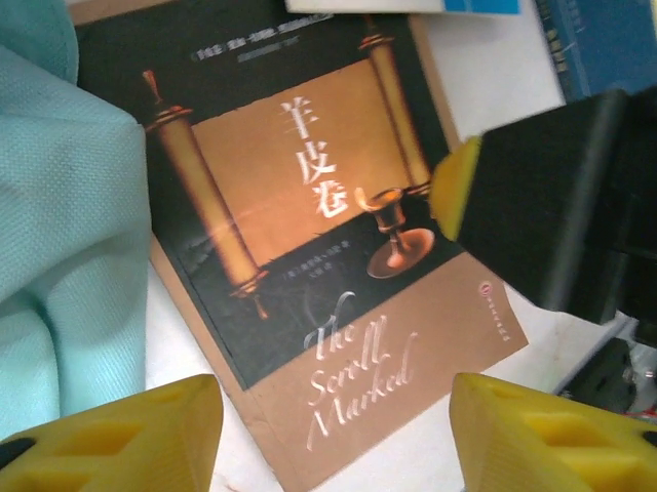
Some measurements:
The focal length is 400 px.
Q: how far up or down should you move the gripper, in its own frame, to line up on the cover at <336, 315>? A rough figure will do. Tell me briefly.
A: The gripper should go 4 centimeters down.
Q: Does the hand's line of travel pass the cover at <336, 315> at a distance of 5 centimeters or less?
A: Yes.
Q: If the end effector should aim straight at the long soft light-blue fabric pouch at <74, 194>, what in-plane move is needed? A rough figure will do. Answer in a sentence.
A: To line the gripper up with the long soft light-blue fabric pouch at <74, 194>, it should move 6 centimeters to the left and 4 centimeters up.
